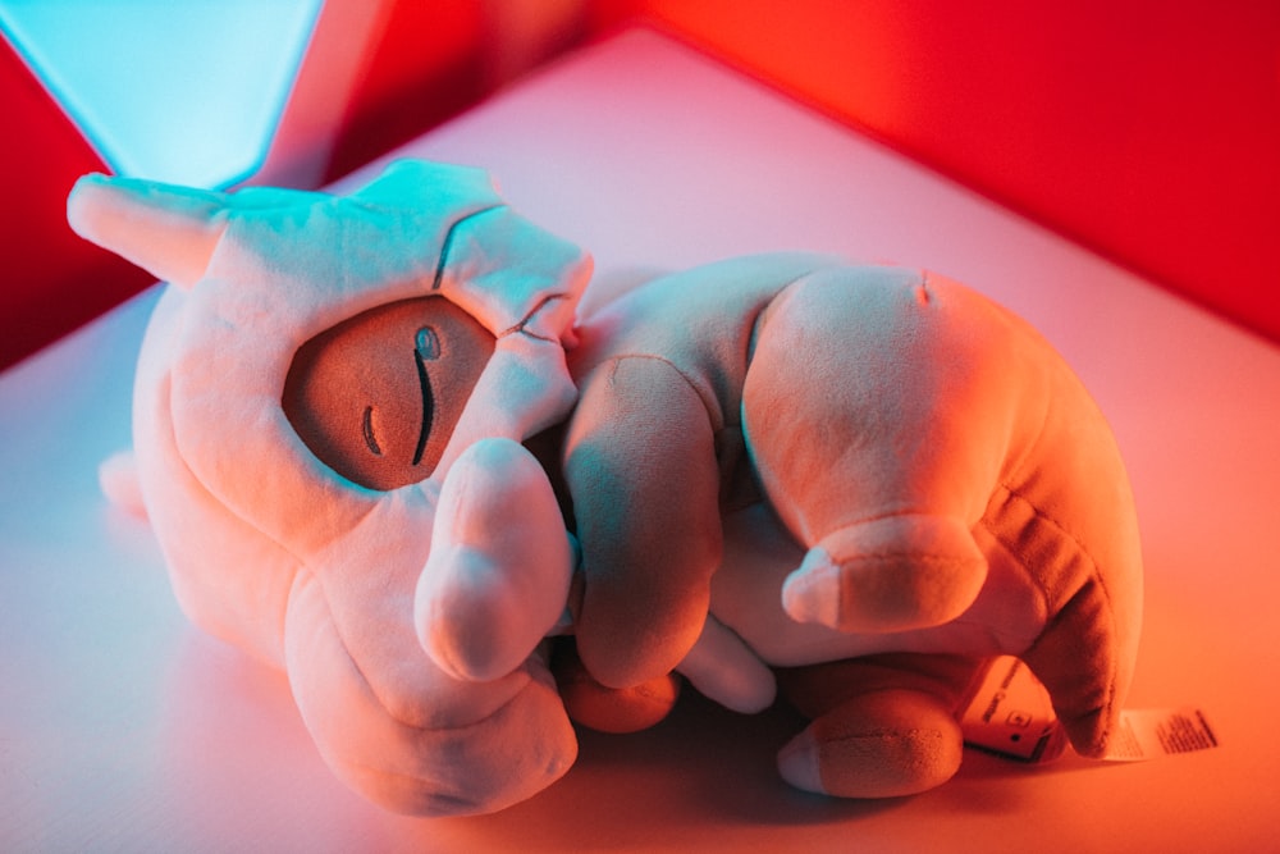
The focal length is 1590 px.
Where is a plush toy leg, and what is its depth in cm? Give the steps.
Position in the image: (880, 442)
Edge pixels: (872, 270), (890, 629)
Size in the image = sqrt((890 - 872)^2 + (629 - 270)^2) = 359 px
Physical size: about 9.0 cm
Distance from the camera = focal length * physical size / size in the image = 1590 * 9.0 / 359 = 39.9 cm
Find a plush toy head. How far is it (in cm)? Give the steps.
Position in the image: (351, 448)
Edge pixels: (284, 192), (443, 807)
Size in the image = sqrt((443 - 284)^2 + (807 - 192)^2) = 635 px
Physical size: about 17.5 cm
Distance from the camera = focal length * physical size / size in the image = 1590 * 17.5 / 635 = 43.8 cm
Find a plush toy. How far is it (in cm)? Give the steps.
Position in the image: (607, 484)
Edge pixels: (138, 400), (1137, 592)
Size in the image = sqrt((1137 - 138)^2 + (592 - 400)^2) = 1017 px
Physical size: about 27.5 cm
Distance from the camera = focal length * physical size / size in the image = 1590 * 27.5 / 1017 = 43.0 cm
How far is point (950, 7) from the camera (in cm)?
63.4
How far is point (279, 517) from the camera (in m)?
0.42
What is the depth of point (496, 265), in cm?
45.7
